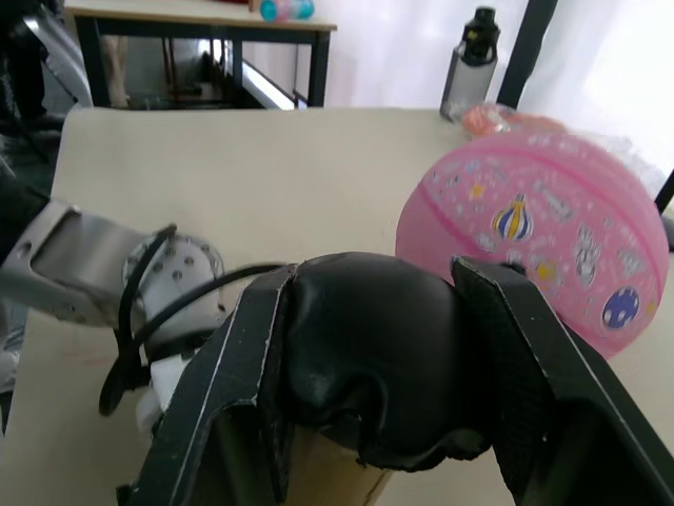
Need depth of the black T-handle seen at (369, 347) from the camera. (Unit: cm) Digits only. 6.5
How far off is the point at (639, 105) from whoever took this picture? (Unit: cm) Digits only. 73.5
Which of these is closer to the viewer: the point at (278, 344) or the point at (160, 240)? point at (278, 344)
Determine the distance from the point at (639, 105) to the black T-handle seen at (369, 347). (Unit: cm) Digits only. 90.6
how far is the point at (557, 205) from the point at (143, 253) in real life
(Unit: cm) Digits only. 22.6
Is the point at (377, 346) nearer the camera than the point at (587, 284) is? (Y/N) Y
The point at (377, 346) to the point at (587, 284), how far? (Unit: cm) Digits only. 18.5
